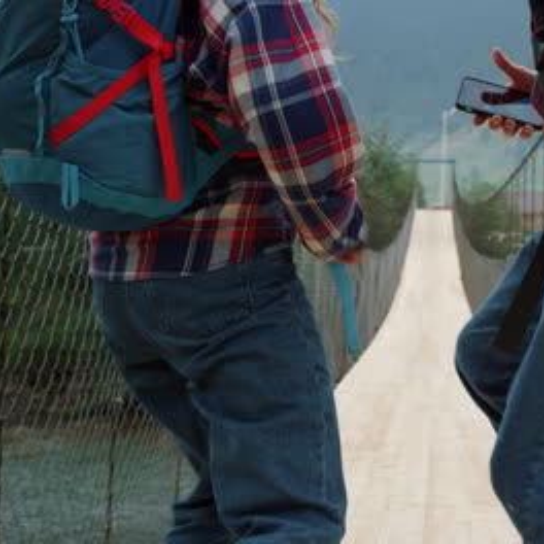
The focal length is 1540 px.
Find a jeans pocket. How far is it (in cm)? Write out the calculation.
Position in the image: (202, 301)
Edges: (161, 310), (246, 295)
Size in pixels = √((246 − 161)² + (310 − 295)²) = 86 px
Actual size ≈ 12.8 cm
Depth = focal length × actual size ÷ size in pixels = 1540 × 12.8 ÷ 86 = 229.2 cm
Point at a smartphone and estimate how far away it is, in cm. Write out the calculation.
Position in the image: (497, 102)
Edges: (460, 89), (542, 122)
Size in pixels = √((542 − 460)² + (122 − 89)²) = 88 px
Actual size ≈ 14.4 cm
Depth = focal length × actual size ÷ size in pixels = 1540 × 14.4 ÷ 88 = 252.0 cm
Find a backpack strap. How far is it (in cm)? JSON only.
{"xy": [540, 268], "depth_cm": 237.3}
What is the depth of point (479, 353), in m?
2.547
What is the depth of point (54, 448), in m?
3.056
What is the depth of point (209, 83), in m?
2.239
